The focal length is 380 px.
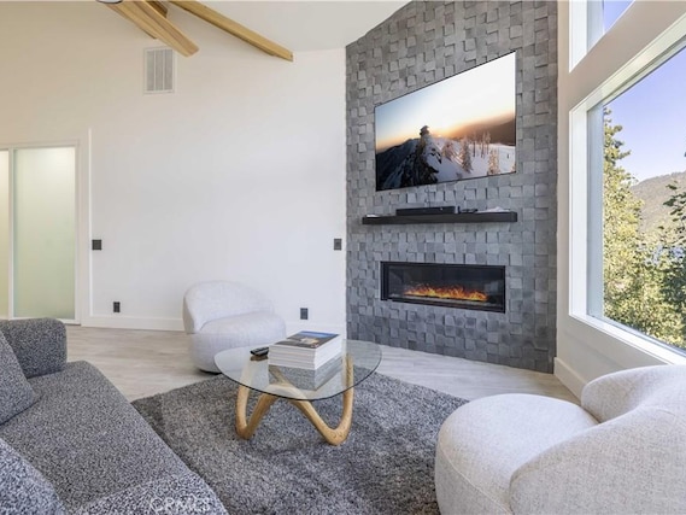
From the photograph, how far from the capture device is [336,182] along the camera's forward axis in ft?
12.7

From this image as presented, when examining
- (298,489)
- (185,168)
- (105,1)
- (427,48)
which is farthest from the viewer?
(185,168)

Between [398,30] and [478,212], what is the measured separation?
1.91 metres

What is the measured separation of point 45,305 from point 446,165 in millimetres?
4947

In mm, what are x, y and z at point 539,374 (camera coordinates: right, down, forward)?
(1465, 870, 2788)

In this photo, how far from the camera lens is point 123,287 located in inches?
172

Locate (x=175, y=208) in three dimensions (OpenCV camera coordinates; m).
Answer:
(-1.89, -0.56, 4.26)

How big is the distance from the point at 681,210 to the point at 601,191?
0.74 meters

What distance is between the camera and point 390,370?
2868 mm

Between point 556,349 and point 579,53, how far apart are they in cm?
204

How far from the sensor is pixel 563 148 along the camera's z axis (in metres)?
2.59

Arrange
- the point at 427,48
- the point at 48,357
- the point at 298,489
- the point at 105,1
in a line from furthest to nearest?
1. the point at 427,48
2. the point at 105,1
3. the point at 48,357
4. the point at 298,489

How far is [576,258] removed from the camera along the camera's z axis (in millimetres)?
2498

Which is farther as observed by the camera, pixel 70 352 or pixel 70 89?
pixel 70 89

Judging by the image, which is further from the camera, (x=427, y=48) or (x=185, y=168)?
(x=185, y=168)

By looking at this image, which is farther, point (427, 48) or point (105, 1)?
point (427, 48)

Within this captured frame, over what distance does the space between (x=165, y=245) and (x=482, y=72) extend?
365cm

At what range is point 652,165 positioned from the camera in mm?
1858

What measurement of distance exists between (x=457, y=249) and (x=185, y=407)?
7.75ft

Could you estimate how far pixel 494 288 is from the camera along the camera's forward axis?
10.2 feet

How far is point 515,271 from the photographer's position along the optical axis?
2.94 m

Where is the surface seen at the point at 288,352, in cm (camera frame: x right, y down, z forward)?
(-25, 45, 176)

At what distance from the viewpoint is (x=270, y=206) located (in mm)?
4054
